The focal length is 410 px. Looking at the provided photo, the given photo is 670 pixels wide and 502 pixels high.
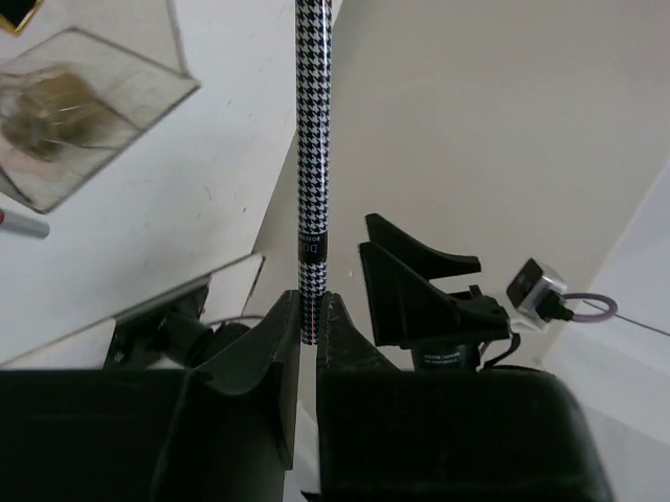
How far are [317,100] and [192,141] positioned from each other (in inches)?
14.52

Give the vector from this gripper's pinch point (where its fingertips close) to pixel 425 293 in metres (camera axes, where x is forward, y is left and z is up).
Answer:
(0.160, -0.079, -0.012)

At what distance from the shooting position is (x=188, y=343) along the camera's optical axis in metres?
0.515

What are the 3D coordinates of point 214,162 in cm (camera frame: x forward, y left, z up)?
(50.0, 13.8, 11.3)

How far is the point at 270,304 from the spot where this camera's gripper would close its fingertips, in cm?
70.6

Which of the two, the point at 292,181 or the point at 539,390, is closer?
the point at 539,390

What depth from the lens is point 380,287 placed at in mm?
317

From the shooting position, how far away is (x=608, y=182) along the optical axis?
638 millimetres

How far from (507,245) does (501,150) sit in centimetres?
15.9

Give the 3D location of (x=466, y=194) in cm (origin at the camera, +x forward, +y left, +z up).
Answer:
(70.2, -23.8, 10.4)

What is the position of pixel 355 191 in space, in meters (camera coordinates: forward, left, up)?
(0.754, -0.052, 0.115)

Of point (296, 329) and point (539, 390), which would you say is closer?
point (539, 390)

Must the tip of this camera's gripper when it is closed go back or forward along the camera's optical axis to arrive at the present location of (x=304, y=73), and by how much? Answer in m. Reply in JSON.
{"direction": "back", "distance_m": 0.044}

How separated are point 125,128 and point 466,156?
63.8cm

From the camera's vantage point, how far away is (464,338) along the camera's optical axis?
307mm

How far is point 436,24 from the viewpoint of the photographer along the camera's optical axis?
0.669m

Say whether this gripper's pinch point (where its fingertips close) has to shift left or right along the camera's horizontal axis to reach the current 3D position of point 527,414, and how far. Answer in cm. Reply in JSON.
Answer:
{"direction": "right", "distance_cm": 2.1}

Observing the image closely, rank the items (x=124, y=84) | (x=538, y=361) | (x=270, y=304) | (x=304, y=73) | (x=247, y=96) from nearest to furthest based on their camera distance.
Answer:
(x=304, y=73) → (x=124, y=84) → (x=247, y=96) → (x=538, y=361) → (x=270, y=304)

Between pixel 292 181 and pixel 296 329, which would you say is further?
pixel 292 181

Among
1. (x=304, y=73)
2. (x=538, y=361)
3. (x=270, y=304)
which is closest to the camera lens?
(x=304, y=73)

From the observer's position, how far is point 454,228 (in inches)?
28.21

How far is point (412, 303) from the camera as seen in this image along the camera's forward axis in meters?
0.313

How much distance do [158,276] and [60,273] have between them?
154 millimetres

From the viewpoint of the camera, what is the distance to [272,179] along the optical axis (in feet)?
2.307

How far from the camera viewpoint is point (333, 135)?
0.746 m

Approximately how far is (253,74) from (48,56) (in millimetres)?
369
